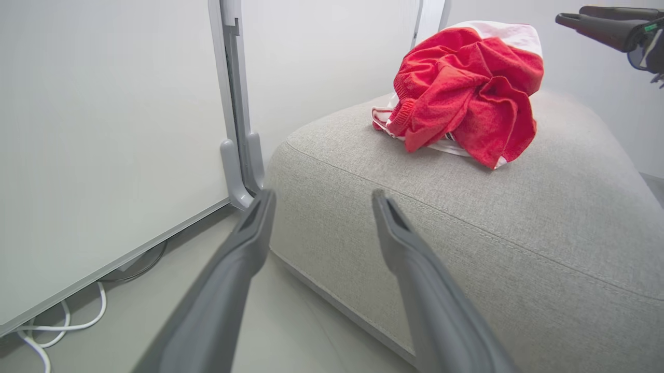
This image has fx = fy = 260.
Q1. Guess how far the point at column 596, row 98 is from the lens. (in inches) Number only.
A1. 34.3

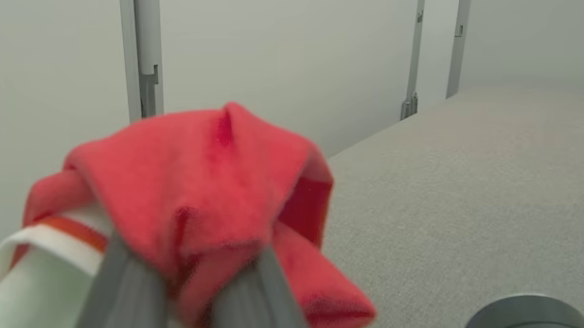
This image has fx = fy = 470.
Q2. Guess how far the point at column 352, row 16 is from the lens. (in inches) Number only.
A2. 46.7

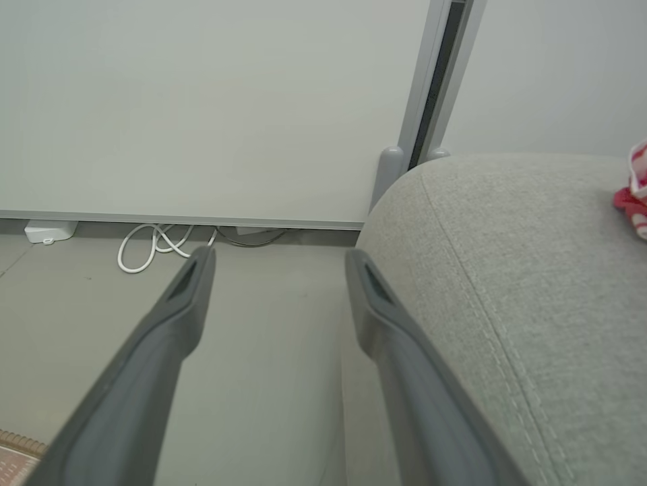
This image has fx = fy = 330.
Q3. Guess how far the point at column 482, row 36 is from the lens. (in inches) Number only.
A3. 19.2

